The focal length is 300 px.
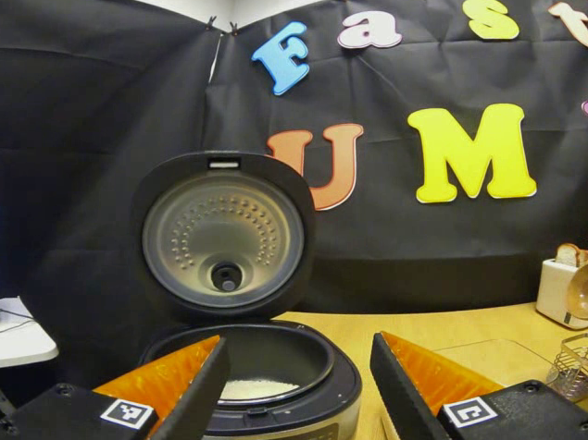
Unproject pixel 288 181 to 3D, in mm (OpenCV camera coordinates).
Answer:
(-6, -46, 310)

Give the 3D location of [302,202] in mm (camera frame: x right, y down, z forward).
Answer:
(9, -22, 326)

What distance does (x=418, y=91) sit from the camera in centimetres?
69.9

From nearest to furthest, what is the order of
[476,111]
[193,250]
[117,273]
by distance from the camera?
[193,250], [476,111], [117,273]

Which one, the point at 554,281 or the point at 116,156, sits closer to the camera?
the point at 554,281

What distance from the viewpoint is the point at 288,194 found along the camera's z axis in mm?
318

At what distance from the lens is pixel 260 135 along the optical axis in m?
0.97

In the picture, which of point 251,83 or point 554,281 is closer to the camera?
point 554,281

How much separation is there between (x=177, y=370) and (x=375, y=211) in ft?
2.36

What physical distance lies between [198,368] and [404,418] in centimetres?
8.7

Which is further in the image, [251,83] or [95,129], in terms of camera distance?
[251,83]

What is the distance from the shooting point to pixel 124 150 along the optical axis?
2.727ft

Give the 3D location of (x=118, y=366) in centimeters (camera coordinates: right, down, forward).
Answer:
(-60.6, 57.1, 75.6)

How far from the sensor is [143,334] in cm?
85.0

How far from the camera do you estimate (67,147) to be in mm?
675

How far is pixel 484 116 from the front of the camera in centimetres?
60.6

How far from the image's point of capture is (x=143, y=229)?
11.38 inches

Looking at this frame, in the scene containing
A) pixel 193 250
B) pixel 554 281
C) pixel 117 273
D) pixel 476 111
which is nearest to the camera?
pixel 193 250

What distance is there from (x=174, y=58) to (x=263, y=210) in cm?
104.0

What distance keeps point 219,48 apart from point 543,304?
1615 mm

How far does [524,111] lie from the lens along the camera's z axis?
1.788 ft

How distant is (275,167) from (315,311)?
67.7cm

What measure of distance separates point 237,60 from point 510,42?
1.04 m
